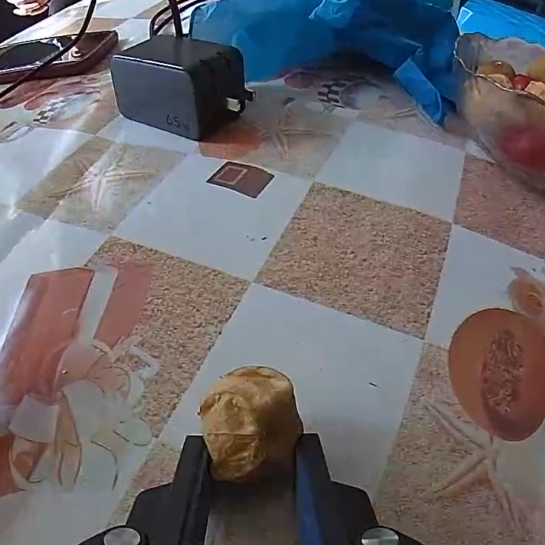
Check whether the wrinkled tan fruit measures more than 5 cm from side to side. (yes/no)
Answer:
No.
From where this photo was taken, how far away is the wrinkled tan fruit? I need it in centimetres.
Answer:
11.1 cm.
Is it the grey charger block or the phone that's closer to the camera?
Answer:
The grey charger block.
